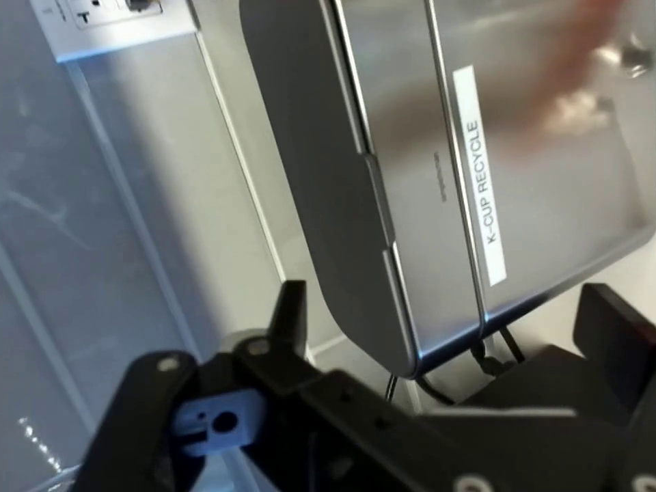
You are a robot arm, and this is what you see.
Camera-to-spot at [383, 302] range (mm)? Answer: The camera is 275 mm from the spot at [383, 302].
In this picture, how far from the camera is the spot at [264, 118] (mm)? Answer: I'd estimate 479 mm.
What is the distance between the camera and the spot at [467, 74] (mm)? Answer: 245 mm or so.
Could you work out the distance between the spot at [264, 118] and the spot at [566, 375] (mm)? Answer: I'd say 370 mm.
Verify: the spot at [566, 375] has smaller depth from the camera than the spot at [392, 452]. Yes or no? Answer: No
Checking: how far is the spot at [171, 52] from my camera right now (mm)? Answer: I'd say 435 mm.
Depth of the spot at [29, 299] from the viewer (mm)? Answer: Estimated at 419 mm.
